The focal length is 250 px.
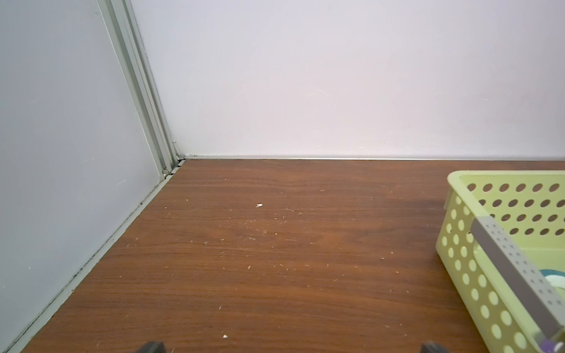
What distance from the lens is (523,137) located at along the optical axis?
0.444 meters

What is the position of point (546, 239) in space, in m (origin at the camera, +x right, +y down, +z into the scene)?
(0.279, 0.062, 0.247)

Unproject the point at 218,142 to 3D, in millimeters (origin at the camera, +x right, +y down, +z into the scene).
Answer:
(-125, -59, 512)

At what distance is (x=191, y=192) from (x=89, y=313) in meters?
0.196

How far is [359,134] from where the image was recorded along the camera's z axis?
0.474 metres

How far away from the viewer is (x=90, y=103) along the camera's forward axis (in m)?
0.362

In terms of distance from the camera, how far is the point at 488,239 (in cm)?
16.1

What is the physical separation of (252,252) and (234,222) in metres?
0.060

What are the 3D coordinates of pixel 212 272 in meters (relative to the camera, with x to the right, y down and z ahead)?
(-0.073, 0.096, 0.261)

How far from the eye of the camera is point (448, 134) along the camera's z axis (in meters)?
0.456

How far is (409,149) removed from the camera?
1.562 ft

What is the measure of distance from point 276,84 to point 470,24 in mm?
305

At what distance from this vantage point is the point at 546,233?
0.812ft

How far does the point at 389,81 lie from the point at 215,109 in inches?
12.10

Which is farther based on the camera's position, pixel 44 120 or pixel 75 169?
pixel 75 169

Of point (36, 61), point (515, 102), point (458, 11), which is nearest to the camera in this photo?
point (36, 61)

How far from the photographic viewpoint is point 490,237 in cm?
16.0

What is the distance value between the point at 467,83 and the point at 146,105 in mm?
540

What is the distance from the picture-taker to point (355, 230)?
0.987 ft

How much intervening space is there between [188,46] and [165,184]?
0.217 m

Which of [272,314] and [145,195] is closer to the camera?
[272,314]

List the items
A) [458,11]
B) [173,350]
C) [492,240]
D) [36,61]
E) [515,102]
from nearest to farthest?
1. [492,240]
2. [173,350]
3. [36,61]
4. [458,11]
5. [515,102]

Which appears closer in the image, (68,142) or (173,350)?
(173,350)
